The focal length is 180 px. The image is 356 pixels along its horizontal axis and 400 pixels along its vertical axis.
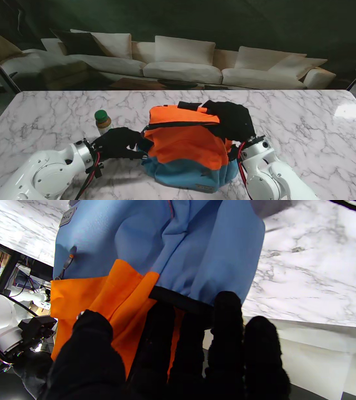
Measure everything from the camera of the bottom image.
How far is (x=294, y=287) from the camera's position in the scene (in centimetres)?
28.3

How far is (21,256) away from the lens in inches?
41.57

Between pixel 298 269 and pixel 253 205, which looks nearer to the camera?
pixel 253 205

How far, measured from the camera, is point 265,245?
21.6cm

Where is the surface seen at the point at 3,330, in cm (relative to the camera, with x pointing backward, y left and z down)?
(-28.0, 28.0, 4.8)

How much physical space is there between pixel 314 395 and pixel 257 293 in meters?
0.421

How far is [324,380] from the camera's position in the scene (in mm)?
504

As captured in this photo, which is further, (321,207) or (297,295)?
(297,295)

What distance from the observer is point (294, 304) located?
0.344m

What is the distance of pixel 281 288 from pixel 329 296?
0.216 ft

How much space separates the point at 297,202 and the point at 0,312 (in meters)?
0.433

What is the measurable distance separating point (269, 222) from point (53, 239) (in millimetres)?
505

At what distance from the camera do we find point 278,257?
0.746 feet

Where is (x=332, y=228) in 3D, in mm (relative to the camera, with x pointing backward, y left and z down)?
(-162, -141, -65)

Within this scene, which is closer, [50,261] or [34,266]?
[50,261]

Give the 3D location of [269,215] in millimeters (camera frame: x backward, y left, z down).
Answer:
(-174, -88, -81)

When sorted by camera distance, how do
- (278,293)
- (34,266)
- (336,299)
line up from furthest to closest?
1. (34,266)
2. (278,293)
3. (336,299)

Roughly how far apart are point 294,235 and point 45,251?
73.6cm

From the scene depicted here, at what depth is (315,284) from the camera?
0.252 m

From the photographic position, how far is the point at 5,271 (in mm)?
1007

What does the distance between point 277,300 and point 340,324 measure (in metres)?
0.142

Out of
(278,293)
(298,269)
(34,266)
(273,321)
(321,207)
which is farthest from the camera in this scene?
(34,266)

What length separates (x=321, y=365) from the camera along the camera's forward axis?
524 millimetres
